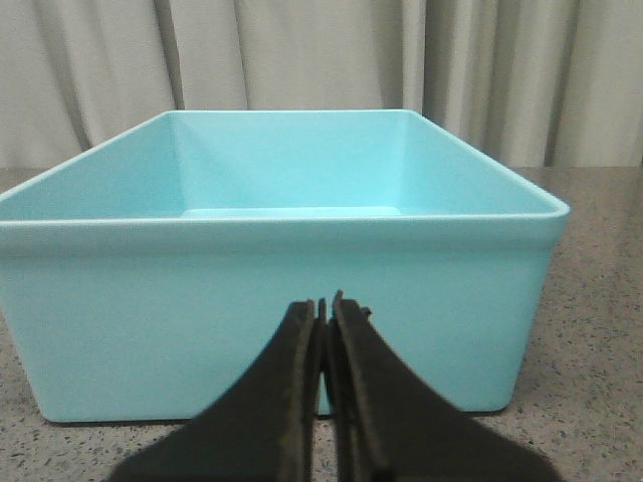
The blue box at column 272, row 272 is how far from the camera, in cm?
19.6
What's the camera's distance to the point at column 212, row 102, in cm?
65.1
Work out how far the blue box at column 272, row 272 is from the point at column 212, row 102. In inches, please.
19.8
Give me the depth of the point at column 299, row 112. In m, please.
0.480
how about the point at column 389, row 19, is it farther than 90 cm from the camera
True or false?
False.
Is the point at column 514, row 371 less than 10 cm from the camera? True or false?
False.
